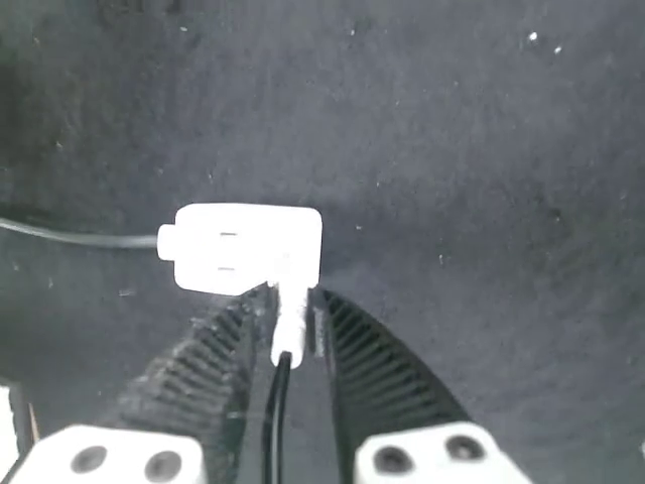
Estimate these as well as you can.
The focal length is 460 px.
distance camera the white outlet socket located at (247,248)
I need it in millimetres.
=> 155 millimeters.
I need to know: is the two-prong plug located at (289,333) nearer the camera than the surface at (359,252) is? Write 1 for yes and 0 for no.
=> 1
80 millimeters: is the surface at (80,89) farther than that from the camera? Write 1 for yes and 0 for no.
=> 1
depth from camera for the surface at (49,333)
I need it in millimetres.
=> 191 millimeters.
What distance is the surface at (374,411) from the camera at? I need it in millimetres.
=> 86 millimeters.
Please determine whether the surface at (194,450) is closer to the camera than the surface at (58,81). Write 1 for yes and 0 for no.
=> 1
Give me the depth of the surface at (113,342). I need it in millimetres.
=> 191 millimeters.
